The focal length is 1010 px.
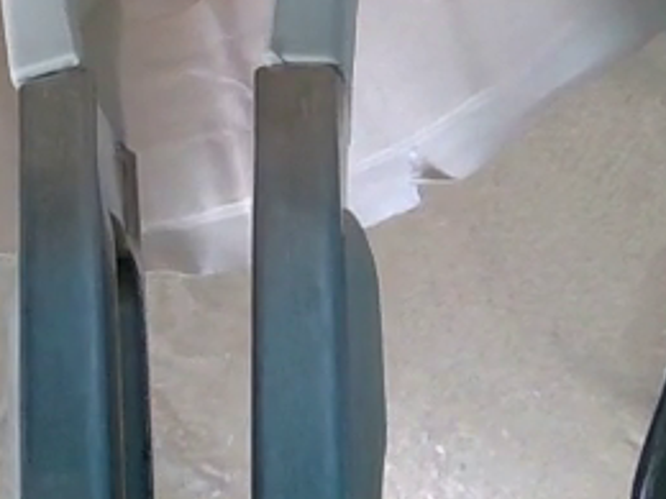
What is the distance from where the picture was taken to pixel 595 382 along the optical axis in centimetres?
20.4

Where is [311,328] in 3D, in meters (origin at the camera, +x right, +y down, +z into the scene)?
(-0.002, 0.006, 0.077)

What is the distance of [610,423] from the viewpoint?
20.3cm

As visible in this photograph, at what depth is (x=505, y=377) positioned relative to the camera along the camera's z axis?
212 millimetres

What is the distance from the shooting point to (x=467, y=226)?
213mm

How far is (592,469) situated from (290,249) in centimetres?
14.5

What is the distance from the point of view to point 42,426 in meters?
0.075

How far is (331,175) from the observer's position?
0.080 meters

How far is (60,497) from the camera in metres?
0.074

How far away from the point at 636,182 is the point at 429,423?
0.066m

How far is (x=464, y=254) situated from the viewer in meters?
0.214

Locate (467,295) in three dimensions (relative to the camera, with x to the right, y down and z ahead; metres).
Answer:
(0.027, 0.010, 0.215)

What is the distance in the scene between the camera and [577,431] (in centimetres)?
20.7

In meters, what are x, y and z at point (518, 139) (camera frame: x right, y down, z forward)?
(0.036, -0.022, 0.206)

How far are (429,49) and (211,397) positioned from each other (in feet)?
0.375
